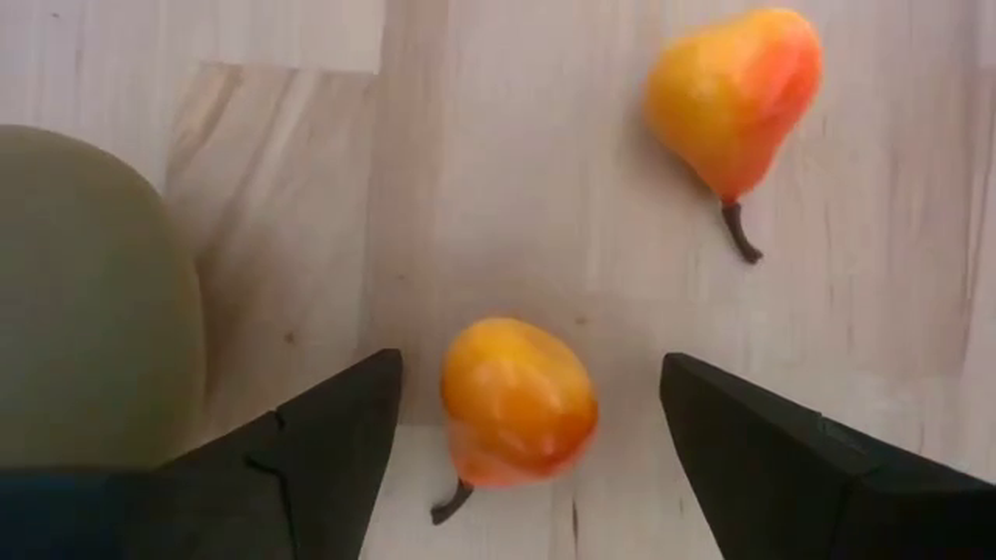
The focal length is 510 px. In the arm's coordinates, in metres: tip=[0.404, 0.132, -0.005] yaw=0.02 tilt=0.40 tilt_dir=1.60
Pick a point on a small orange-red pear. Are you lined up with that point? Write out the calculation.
Small orange-red pear: pixel (519, 400)
Where the gripper would land: (543, 370)
Gap right in the image ≈ -0.006 m
Gap up in the image ≈ -0.003 m
Image right, in the arm's axes = (cos(yaw), sin(yaw)) = (cos(0.02), sin(0.02)) = (1.000, 0.020)
Image up, in the arm's axes = (-sin(yaw), cos(yaw)) = (-0.020, 1.000)
Move = gap right × image right + gap up × image up = -0.006 × (1.000, 0.020) + (-0.003) × (-0.020, 1.000) = (-0.006, -0.003) m
Goal = tip + move = (0.404, 0.132) + (-0.006, -0.003) = (0.398, 0.129) m
Length of the move = √((-0.006)² + (-0.003)²) = 0.007 m
Lined up (within 0.02 m)? 0.007 < 0.02, so yes
